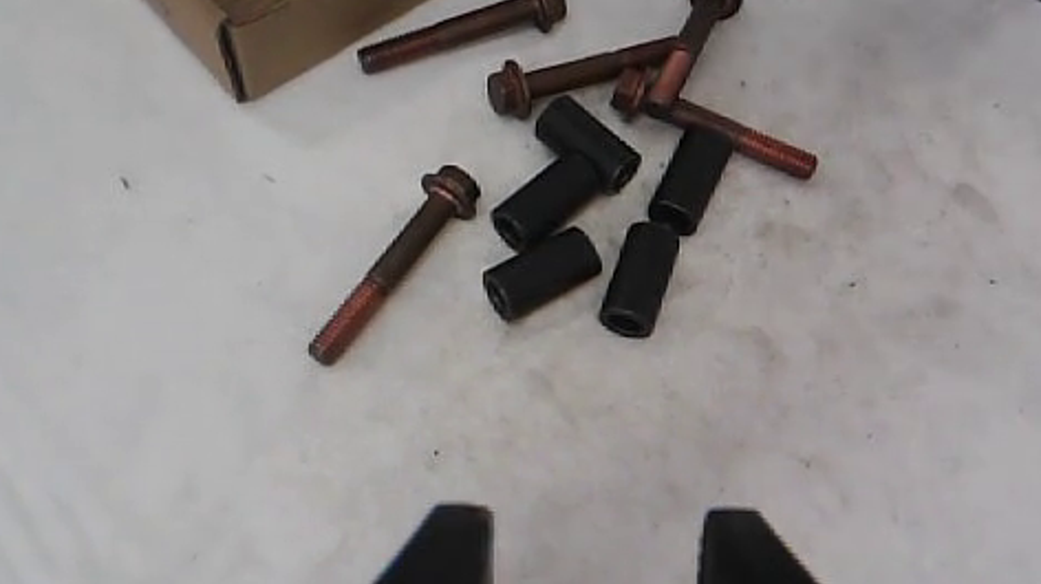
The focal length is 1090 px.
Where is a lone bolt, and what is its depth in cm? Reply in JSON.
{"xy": [391, 265], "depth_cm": 33.0}
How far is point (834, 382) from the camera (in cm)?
34.4
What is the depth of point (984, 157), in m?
0.389
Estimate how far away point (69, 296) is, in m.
0.323
